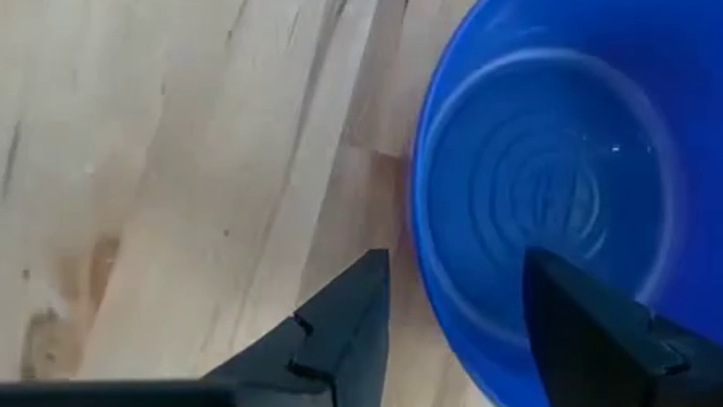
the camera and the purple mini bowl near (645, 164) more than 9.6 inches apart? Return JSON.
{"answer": false}

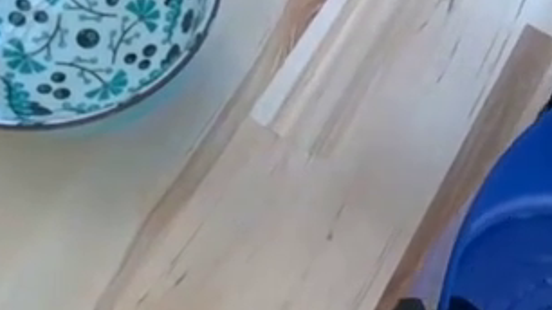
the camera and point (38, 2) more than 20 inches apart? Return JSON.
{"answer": false}

